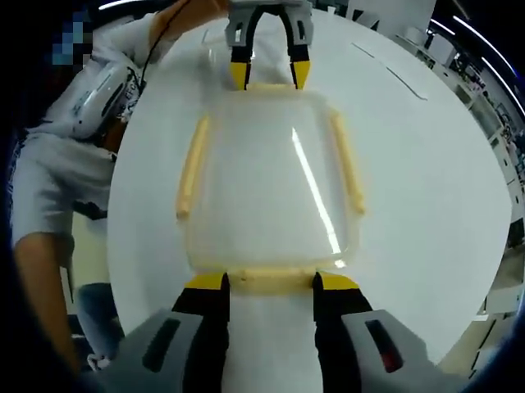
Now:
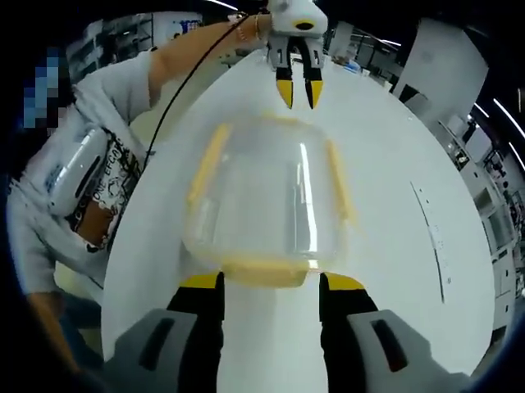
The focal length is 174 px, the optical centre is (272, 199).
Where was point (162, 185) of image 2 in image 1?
[172, 69]
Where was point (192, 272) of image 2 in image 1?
[205, 77]
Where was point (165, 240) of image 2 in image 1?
[183, 78]
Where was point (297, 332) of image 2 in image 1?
[286, 79]
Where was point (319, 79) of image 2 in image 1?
moved
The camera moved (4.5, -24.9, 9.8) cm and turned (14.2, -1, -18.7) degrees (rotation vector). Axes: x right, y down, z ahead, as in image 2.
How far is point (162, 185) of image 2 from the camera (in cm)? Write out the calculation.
Match in image 1: (172, 69)
Lens distortion: too large to triangulate
Estimated depth ~ 22.5 cm
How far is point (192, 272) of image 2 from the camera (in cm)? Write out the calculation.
Match in image 1: (205, 77)
Lens distortion: too large to triangulate
Estimated depth ~ 16.8 cm
